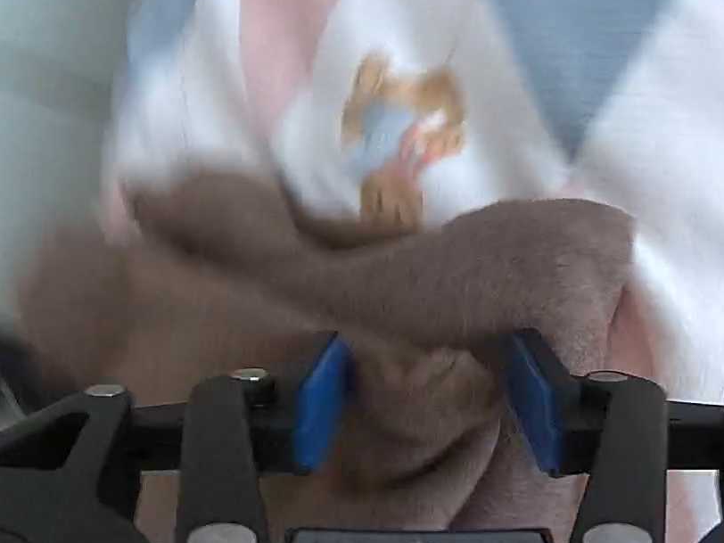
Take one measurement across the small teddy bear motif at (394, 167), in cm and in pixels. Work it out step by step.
Real size ~ 6.1 cm
Endpoints: (382, 229), (413, 76)
Size in the image = sqrt((413 - 382)**2 + (229 - 76)**2) = 156 px
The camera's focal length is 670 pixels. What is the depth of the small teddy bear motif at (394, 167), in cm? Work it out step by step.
Distance = focal length * real size / size in the image = 670 * 6.1 / 156 = 26.2 cm
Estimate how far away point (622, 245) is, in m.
0.176
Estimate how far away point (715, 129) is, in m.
0.188
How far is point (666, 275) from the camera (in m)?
0.183
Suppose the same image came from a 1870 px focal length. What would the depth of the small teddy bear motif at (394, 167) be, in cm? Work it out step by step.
Distance = focal length * real size / size in the image = 1870 * 6.1 / 156 = 73.1 cm
